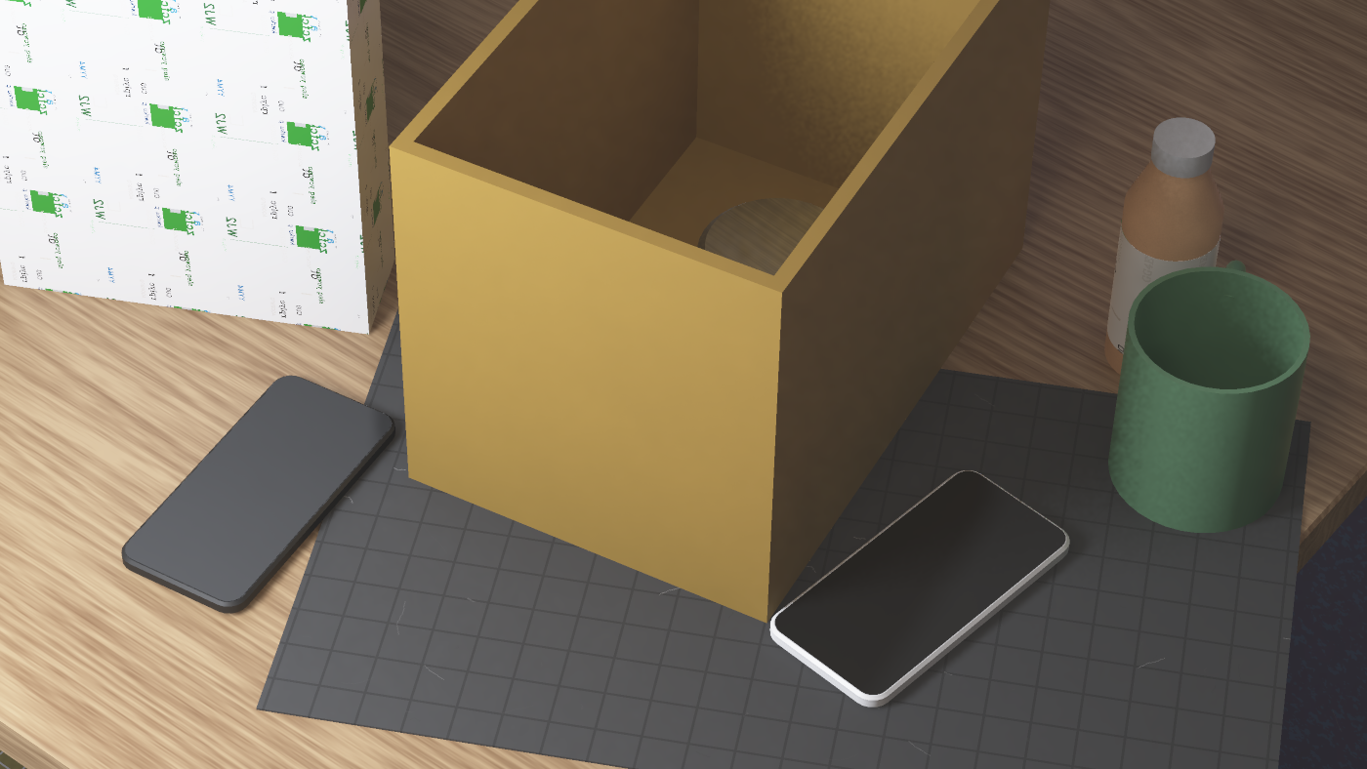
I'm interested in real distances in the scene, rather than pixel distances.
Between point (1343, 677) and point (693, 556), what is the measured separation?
87.8cm

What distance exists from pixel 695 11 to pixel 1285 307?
0.361 m

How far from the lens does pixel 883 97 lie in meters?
1.888

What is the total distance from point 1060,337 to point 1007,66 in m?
0.171

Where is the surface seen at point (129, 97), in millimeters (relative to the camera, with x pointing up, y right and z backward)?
(142, -273, -1780)

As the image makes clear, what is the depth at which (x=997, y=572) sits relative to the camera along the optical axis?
5.732 feet

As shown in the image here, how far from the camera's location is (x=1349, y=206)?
1.949 metres

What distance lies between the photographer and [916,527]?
1767 millimetres

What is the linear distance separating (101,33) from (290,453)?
0.227m

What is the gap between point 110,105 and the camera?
5.862 ft

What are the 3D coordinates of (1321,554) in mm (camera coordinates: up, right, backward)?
(-114, 427, -2415)

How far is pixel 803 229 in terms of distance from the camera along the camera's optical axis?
6.144 feet

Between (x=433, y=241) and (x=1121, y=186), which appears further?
(x=1121, y=186)

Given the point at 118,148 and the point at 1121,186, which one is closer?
the point at 118,148

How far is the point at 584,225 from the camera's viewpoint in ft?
5.287

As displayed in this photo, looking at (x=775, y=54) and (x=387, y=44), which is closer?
(x=775, y=54)

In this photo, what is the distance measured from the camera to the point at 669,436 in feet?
5.505
